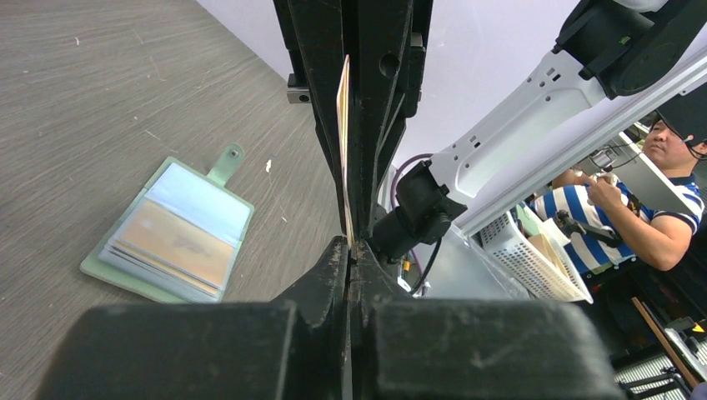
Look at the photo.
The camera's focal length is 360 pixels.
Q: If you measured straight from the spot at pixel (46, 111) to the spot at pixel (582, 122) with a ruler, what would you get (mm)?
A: 828 millimetres
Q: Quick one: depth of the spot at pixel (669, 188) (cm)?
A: 90.9 centimetres
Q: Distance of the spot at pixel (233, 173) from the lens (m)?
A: 0.430 metres
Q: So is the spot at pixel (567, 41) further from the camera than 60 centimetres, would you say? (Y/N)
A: N
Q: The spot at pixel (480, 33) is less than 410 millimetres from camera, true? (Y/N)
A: N
